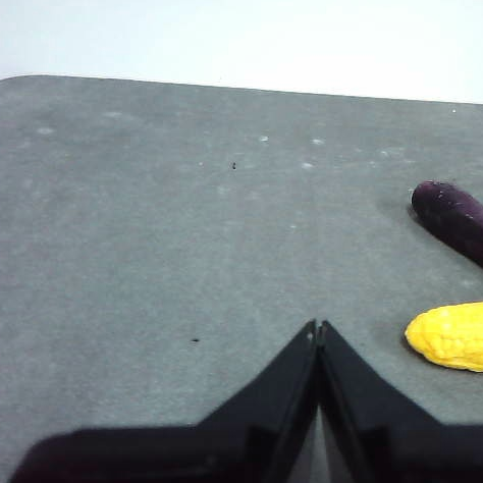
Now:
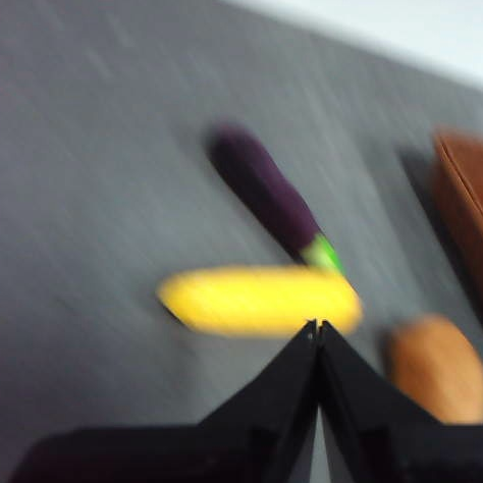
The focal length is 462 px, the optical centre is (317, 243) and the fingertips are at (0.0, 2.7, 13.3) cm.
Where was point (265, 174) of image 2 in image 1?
[476, 214]
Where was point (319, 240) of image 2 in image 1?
out of view
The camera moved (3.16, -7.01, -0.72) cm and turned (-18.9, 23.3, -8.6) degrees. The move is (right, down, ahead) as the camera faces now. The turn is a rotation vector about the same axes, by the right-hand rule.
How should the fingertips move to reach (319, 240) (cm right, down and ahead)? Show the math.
Same point in image 1: out of view, so can't triangulate
Depth ≈ 36.2 cm
Right of the camera = (x − centre x) × depth ÷ focal length = (319 − 317) × 36.2 ÷ 462 = 0.2 cm
Down from the camera = (y − centre y) × depth ÷ focal length = (240 − 243) × 36.2 ÷ 462 = -0.2 cm
Offset = (right, down, depth) − fingertips = (0.2, -0.2, 36.2) − (0.0, 2.7, 13.3) = (0.2, -2.9, 22.9) cm
Between the fingers? no
